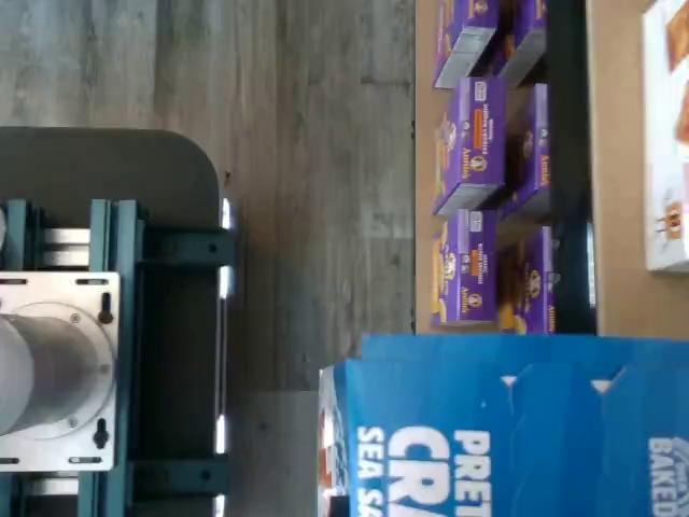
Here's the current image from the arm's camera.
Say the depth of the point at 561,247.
37.8 cm
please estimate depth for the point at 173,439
67.8 cm
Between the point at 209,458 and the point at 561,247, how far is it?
43.6 cm
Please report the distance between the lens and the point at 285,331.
102.4 cm
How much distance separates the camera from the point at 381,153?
107.0 cm
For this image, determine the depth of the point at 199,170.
71.3 cm
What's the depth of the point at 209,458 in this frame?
65.8 cm
